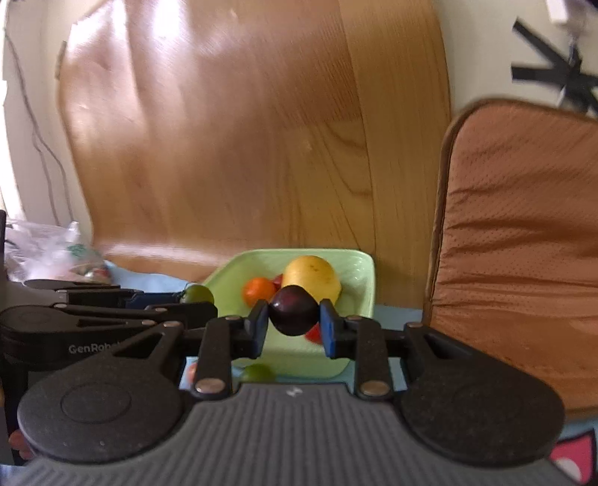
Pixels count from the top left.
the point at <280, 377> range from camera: 21.0cm
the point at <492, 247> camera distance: 23.4cm
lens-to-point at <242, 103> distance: 27.9cm
